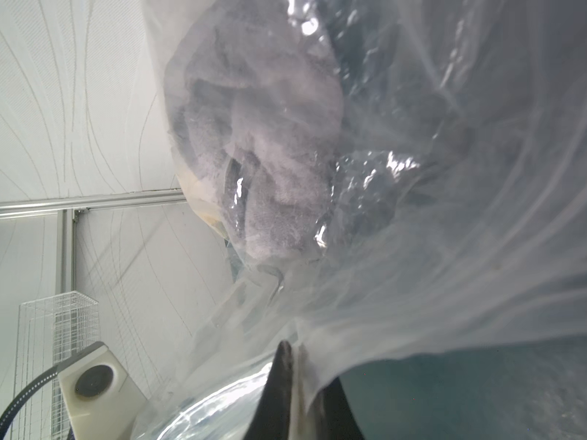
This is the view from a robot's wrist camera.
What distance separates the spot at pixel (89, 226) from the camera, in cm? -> about 68 centimetres
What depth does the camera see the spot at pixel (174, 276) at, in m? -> about 0.71 metres
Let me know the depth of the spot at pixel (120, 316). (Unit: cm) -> about 63 centimetres
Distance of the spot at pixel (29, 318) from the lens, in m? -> about 0.56 metres
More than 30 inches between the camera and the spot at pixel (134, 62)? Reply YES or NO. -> NO
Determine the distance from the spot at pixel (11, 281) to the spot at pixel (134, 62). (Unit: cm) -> about 56 centimetres
